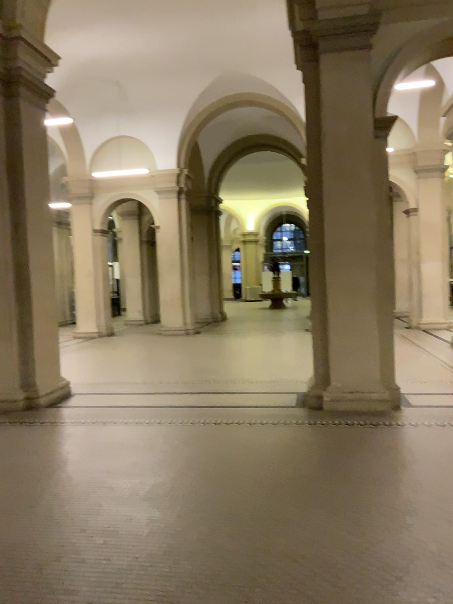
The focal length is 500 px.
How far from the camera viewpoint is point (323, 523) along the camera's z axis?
9.93ft

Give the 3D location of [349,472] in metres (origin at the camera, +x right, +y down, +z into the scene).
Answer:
(0.94, 1.34, 3.83)

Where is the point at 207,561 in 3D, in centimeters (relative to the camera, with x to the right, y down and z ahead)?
(-9, 141, 267)

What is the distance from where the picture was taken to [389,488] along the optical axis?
351cm

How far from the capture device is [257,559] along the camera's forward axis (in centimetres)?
267

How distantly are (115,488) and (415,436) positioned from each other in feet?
8.91

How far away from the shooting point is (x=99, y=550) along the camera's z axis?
282 centimetres

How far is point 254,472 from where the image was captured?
3883 mm

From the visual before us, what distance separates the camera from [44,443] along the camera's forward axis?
4699 mm

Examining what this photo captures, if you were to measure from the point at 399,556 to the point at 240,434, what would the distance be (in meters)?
2.30

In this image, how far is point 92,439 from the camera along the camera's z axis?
188 inches

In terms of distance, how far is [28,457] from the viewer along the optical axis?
4.36 meters

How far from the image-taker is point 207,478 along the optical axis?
3764 millimetres

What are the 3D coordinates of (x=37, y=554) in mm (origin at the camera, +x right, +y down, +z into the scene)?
(-1046, 1443, 2801)
